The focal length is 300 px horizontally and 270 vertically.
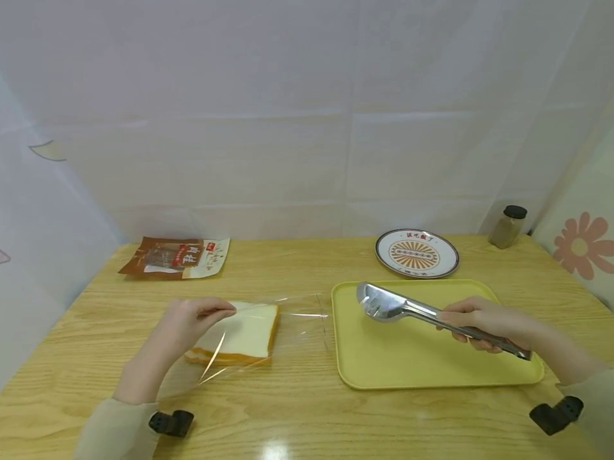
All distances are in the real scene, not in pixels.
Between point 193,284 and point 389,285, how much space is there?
38.0cm

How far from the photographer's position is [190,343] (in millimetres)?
396

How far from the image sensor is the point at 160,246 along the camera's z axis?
2.252ft

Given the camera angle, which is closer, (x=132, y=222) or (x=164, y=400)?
(x=164, y=400)

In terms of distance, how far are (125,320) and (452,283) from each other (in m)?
0.595

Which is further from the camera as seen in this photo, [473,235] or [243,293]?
[473,235]

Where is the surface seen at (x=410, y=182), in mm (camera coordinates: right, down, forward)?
(215, -108, 624)

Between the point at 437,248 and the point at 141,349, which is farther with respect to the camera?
the point at 437,248

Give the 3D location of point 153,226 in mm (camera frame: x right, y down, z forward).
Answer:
(-341, -9, 692)

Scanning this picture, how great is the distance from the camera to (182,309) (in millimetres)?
381

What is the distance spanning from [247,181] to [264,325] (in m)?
0.301

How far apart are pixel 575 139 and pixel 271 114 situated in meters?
0.604

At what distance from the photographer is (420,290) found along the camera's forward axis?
555 mm

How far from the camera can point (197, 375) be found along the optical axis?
1.469 feet

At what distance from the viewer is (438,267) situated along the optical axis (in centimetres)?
62.2

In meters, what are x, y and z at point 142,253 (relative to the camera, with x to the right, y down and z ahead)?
(-0.351, 0.056, 0.666)

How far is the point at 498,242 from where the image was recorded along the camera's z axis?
68.9cm

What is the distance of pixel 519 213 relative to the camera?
2.102 ft

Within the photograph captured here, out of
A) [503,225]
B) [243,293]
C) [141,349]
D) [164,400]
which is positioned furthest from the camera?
[503,225]

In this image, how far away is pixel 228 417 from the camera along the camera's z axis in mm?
404

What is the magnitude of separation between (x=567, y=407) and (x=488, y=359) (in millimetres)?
156

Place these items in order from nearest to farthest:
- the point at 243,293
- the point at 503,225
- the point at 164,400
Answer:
the point at 164,400, the point at 243,293, the point at 503,225

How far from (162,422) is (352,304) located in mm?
323
